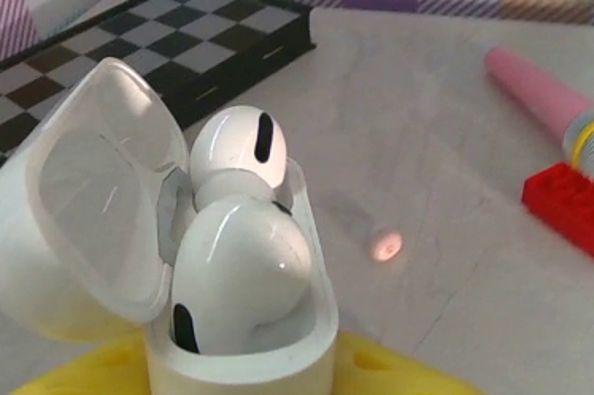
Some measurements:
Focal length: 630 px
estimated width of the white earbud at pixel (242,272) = 1.4 centimetres
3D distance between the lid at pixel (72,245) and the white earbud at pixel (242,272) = 1.7 centimetres
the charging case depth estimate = 6.2 centimetres
